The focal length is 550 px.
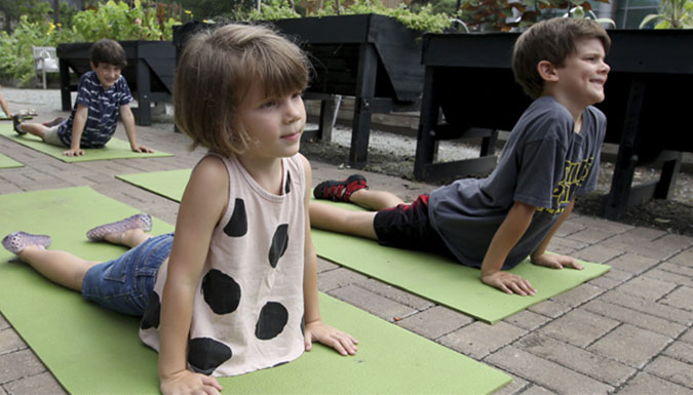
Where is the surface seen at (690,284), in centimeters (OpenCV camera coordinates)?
(151, 38, 244)

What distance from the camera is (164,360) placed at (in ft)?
4.46

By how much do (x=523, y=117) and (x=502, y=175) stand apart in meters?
0.25

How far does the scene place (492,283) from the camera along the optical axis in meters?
2.28

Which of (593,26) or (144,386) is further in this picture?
(593,26)

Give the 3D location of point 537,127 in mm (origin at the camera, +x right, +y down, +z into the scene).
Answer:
(733, -268, 2129)

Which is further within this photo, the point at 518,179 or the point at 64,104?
the point at 64,104

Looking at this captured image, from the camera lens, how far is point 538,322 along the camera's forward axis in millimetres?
1978

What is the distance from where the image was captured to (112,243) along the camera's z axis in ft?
8.23

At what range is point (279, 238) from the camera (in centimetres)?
147

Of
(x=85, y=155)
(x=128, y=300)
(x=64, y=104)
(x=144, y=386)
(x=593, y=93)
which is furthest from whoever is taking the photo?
(x=64, y=104)

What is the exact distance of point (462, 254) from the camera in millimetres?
2559

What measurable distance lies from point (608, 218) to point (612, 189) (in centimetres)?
19

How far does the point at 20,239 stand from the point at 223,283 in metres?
1.26

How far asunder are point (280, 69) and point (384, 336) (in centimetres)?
95

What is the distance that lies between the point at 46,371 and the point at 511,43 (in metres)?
3.31

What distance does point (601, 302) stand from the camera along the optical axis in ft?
7.22

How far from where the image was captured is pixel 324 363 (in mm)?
1578

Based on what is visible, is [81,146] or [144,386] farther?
[81,146]

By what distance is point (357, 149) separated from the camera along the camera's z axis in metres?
4.99

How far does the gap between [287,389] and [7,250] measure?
5.19 ft

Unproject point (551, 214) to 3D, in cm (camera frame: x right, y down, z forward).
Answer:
(86, 7, 232)

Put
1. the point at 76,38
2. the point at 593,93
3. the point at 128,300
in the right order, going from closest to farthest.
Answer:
the point at 128,300 → the point at 593,93 → the point at 76,38
